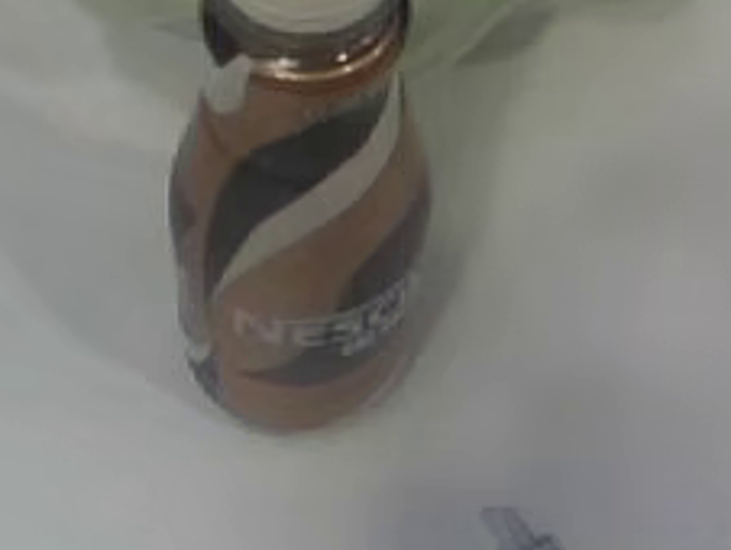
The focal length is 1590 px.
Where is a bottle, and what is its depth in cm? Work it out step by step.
Position in the image: (302, 169)
Edge pixels: (192, 126), (412, 126)
Size in the image = 412 − 192 = 220 px
Physical size ≈ 4.3 cm
Distance from the camera = focal length × physical size ÷ size in the image = 1590 × 4.3 ÷ 220 = 31.1 cm
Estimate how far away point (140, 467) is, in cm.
39.8
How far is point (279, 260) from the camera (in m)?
0.321
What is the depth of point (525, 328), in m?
0.411
